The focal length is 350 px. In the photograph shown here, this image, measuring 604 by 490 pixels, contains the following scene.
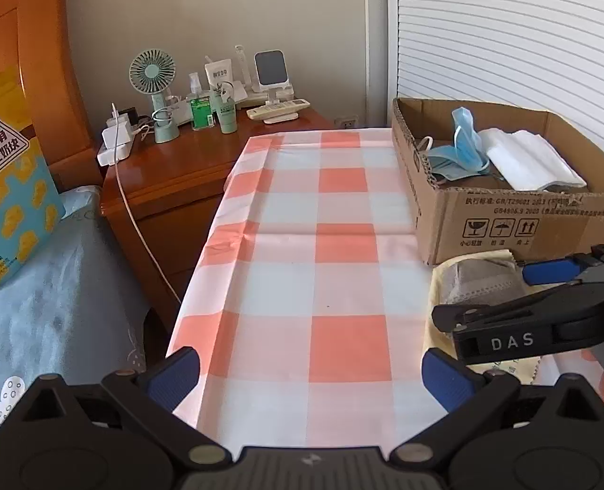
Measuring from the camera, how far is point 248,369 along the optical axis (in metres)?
0.232

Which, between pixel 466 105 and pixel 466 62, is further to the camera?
pixel 466 62

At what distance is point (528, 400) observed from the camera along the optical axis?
0.073m

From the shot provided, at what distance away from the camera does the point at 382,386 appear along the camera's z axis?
0.214 m

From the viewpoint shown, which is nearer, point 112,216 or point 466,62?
point 112,216

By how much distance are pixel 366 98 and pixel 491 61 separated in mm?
503

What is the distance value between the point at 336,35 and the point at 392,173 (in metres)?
0.731

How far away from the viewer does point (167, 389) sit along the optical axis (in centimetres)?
10.6

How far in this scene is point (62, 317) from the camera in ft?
1.303

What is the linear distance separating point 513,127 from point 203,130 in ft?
2.010

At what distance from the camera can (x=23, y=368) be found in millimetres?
330

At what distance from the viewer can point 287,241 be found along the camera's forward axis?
0.329 metres

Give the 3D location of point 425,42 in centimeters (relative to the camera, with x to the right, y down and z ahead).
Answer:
(32.6, -55.2, 79.4)

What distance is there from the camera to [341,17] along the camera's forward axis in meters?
0.876

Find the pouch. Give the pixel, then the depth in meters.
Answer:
(480, 281), 0.236 meters

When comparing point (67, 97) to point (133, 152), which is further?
point (133, 152)

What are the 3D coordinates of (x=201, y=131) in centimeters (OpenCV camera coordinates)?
(-22.3, -25.5, 73.4)

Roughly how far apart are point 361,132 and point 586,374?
1.432 ft
